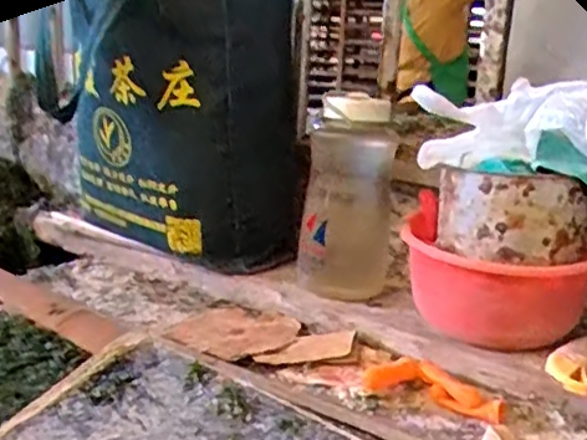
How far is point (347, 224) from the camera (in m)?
0.66
